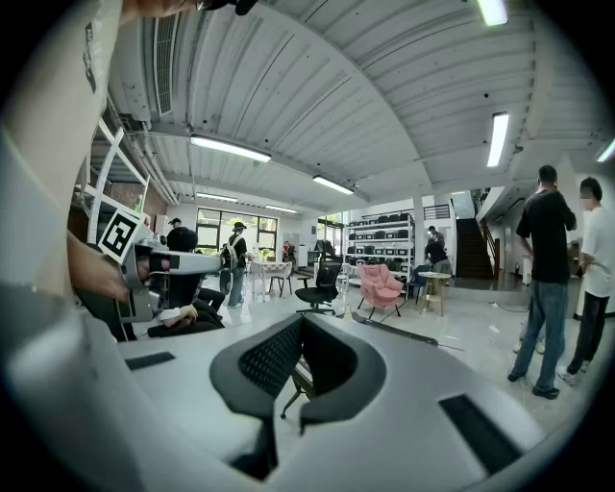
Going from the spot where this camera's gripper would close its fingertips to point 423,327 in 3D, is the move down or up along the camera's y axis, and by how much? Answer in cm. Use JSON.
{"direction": "down", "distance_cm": 120.7}

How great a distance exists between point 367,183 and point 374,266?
6.984ft

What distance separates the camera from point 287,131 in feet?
6.21

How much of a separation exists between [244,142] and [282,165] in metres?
0.80

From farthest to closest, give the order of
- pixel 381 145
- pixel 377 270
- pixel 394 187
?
pixel 394 187, pixel 377 270, pixel 381 145

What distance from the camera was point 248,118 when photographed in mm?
1617

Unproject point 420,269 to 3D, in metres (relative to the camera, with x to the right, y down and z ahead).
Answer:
(2.685, 0.617, 2.851)

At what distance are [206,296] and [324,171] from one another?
3214 millimetres

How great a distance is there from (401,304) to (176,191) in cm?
730.3

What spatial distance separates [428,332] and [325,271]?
1.82 metres

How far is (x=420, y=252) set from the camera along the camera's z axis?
3.12 meters

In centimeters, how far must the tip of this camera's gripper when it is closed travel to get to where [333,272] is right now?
218.9

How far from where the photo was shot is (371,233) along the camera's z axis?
3.98 metres

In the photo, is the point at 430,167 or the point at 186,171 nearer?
the point at 430,167

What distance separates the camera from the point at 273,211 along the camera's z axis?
5403mm

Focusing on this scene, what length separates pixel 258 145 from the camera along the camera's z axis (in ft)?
7.32

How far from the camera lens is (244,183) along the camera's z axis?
368.2 centimetres

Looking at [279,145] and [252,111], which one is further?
[279,145]

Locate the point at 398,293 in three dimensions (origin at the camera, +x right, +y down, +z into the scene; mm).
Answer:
(1529, 831, 2087)

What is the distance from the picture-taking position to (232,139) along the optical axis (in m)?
1.97

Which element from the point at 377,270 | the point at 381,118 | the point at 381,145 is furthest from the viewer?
the point at 377,270

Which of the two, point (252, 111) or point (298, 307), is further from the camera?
point (298, 307)

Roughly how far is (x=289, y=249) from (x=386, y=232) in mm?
3163

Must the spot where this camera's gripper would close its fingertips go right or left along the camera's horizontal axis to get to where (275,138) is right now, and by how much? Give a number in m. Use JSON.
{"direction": "left", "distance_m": 0.489}

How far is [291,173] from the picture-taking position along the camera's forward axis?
3.21m

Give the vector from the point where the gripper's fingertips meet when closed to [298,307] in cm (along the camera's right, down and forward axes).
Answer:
(-12.8, 119.6, 259.7)

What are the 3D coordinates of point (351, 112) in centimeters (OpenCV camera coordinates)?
(60.7, -172.2, 149.4)
